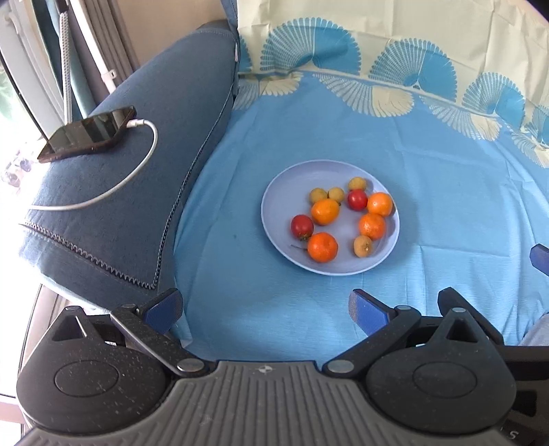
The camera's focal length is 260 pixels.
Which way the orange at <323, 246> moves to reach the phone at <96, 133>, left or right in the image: left.
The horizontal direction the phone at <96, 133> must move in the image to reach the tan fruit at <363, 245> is right.
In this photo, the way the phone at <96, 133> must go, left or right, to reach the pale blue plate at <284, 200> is right.
